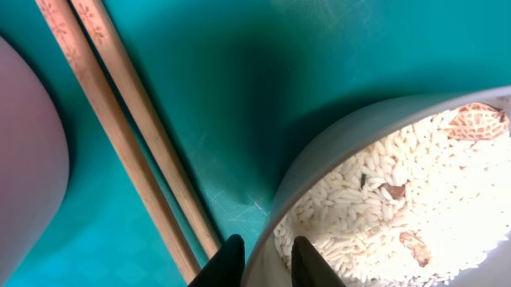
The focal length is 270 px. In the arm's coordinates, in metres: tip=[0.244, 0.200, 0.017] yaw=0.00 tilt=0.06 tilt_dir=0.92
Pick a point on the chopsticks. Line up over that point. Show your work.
Chopsticks: pixel (126, 126)
Going straight down, the gripper lands at: (264, 211)
Error right in the image: about -0.050 m
Error up in the image: about 0.039 m
Image right, in the arm's axes = (cos(yaw), sin(yaw)) = (cos(0.00), sin(0.00)) = (1.000, 0.000)
Image up, in the arm's axes = (-sin(yaw), cos(yaw)) = (0.000, 1.000)
Move = error right * image right + error up * image up = -0.050 * (1.000, 0.000) + 0.039 * (0.000, 1.000) = (-0.050, 0.039) m
Goal = tip + move = (0.244, 0.200) + (-0.050, 0.039) = (0.194, 0.239) m
Distance to move = sqrt((-0.050)^2 + 0.039^2) = 0.063 m
Lined up before the move (within 0.02 m)? 0.063 >= 0.02, so no
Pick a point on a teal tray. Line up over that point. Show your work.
Teal tray: pixel (252, 58)
Going straight down, the gripper lands at: (264, 211)
Error right in the image: about -0.004 m
Error up in the image: about 0.062 m
Image right, in the arm's axes = (cos(yaw), sin(yaw)) = (cos(0.00), sin(0.00)) = (1.000, 0.000)
Image up, in the arm's axes = (-sin(yaw), cos(yaw)) = (0.000, 1.000)
Move = error right * image right + error up * image up = -0.004 * (1.000, 0.000) + 0.062 * (0.000, 1.000) = (-0.004, 0.062) m
Goal = tip + move = (0.244, 0.200) + (-0.004, 0.062) = (0.240, 0.262) m
Distance to move = sqrt((-0.004)^2 + 0.062^2) = 0.062 m
Lined up before the move (within 0.02 m)? 0.062 >= 0.02, so no
